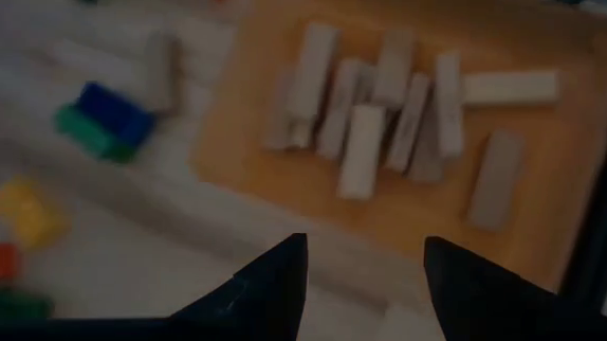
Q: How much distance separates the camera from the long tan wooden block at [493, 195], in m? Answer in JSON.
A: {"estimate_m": 0.261}
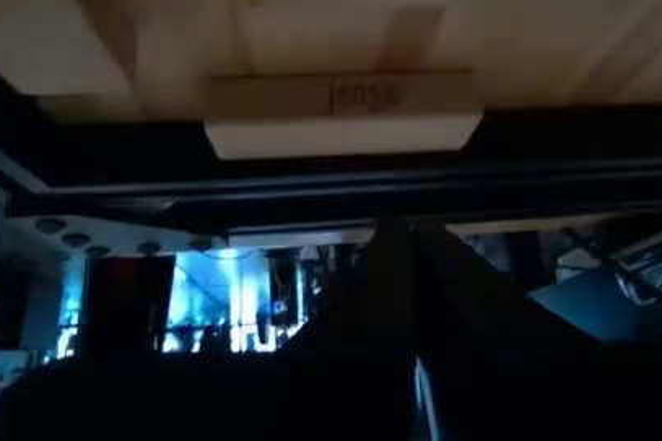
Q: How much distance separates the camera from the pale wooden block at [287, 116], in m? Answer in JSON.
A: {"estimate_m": 0.140}
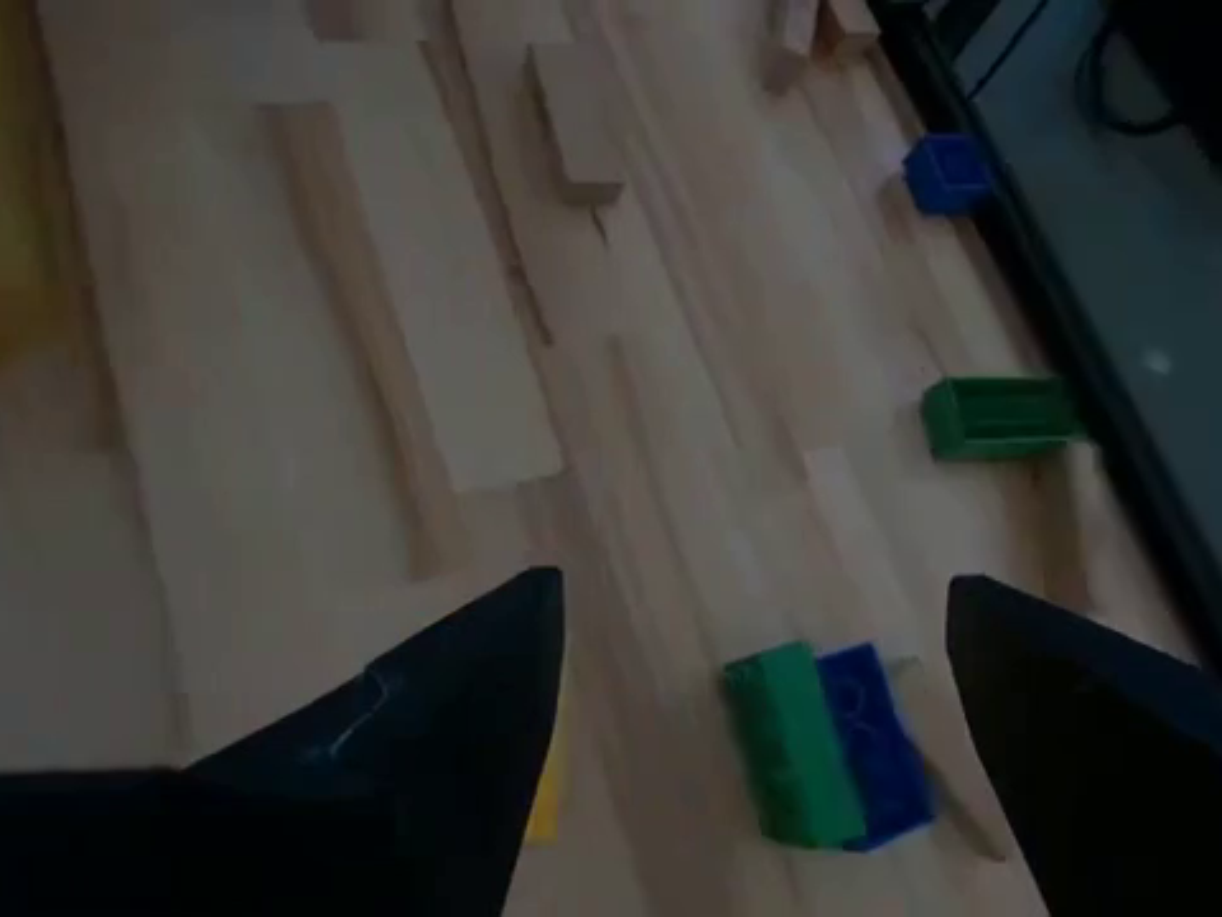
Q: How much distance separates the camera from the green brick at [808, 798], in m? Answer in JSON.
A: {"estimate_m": 0.264}
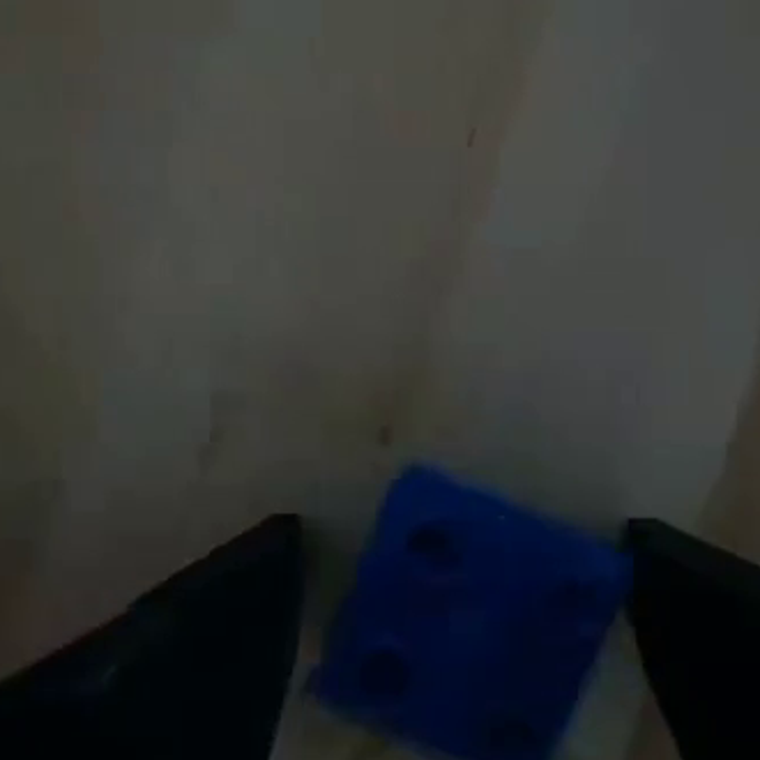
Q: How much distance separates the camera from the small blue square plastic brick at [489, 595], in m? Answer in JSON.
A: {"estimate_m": 0.090}
